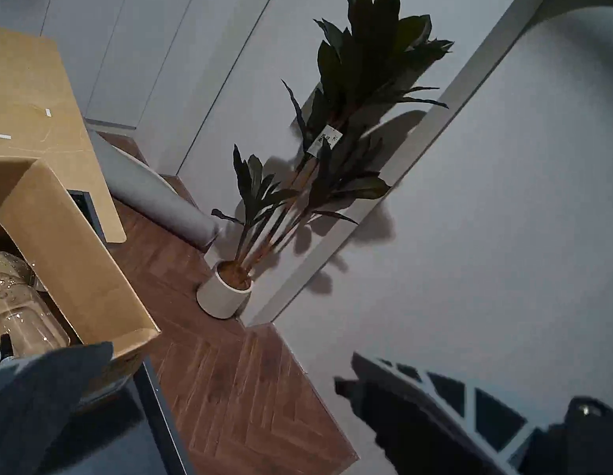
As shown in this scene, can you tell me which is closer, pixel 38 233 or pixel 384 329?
pixel 38 233

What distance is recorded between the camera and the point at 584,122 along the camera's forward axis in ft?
4.391

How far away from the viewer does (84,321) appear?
0.420 metres

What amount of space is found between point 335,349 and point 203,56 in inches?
74.40

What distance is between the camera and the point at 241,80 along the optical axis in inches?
92.52

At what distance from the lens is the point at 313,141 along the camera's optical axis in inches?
59.64

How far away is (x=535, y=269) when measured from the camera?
144.3 centimetres

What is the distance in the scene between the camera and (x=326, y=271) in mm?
1966

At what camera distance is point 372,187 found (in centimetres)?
148.8

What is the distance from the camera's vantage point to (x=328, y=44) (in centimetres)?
132.9

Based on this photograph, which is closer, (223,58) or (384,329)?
(384,329)

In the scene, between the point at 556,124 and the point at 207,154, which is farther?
the point at 207,154

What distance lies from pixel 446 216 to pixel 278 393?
3.507ft

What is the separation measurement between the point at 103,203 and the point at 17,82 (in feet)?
1.990

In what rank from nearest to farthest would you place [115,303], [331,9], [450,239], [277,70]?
[115,303] < [450,239] < [331,9] < [277,70]

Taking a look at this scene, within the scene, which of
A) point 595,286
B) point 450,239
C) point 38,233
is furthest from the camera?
point 450,239

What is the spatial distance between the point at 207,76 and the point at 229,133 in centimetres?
38.7

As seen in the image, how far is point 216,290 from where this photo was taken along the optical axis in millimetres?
1812

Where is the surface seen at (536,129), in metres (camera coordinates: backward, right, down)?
(-1.437, 0.849, -0.389)

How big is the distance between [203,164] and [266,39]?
34.99 inches

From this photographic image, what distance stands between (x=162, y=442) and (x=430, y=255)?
1430 mm

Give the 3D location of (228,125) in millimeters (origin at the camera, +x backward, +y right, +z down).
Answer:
(-2428, -482, -729)

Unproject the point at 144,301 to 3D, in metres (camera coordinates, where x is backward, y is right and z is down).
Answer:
(-1.669, -0.734, 0.301)
